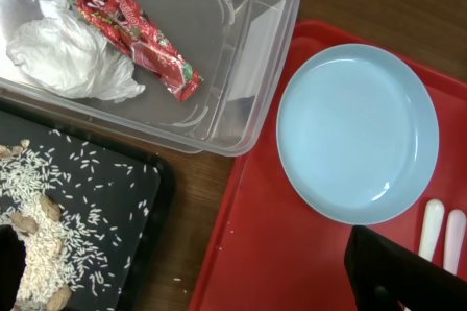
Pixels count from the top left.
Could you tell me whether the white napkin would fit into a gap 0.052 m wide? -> no
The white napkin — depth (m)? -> 0.279 m
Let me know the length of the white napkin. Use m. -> 0.100 m
